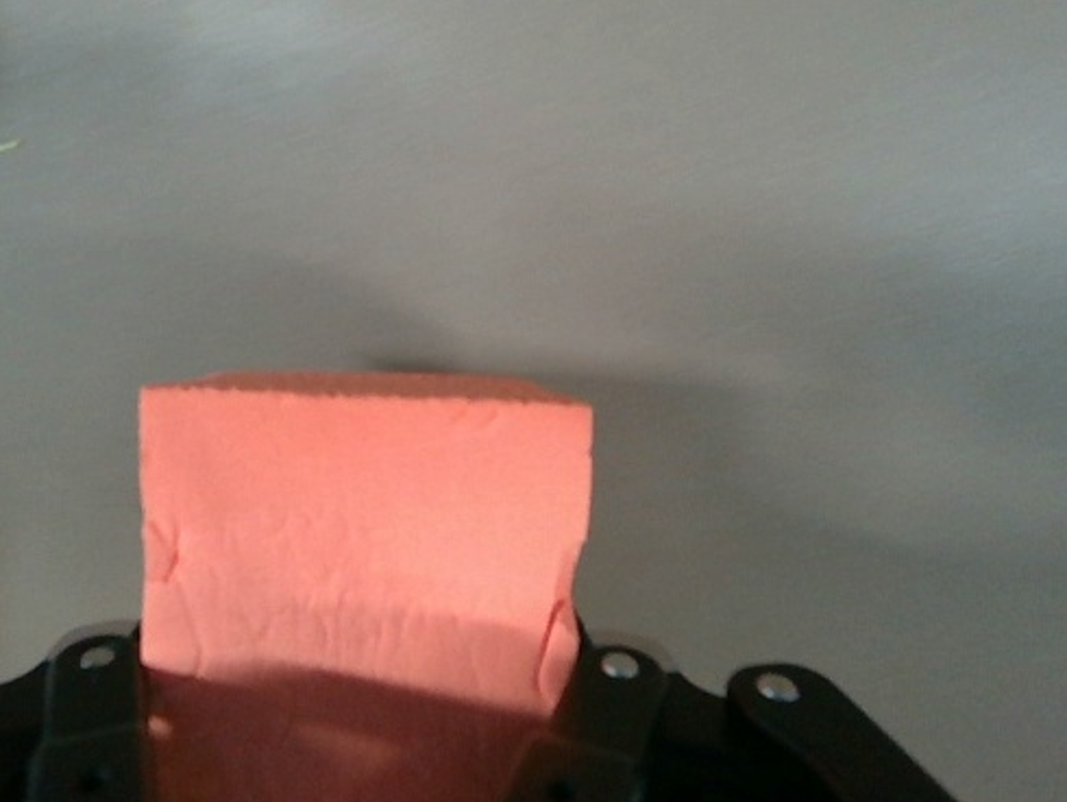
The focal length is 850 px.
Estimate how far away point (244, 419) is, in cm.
10.9
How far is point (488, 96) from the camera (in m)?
0.20
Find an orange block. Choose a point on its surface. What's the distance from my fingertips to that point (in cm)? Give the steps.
Where the fingertips would meet: at (372, 614), depth ~ 16.4 cm
Orange block: at (362, 537), depth ~ 10.9 cm
Ahead = object depth - fingertip depth = 10.9 - 16.4 = -5.5 cm
Right of the fingertips ~ 0.2 cm
Down from the fingertips ~ -3.1 cm
Total distance = sqrt(ahead**2 + right**2 + down**2) = sqrt((-5.5)**2 + 0.2**2 + (-3.1)**2) = 6.3 cm
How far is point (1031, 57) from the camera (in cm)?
17.4
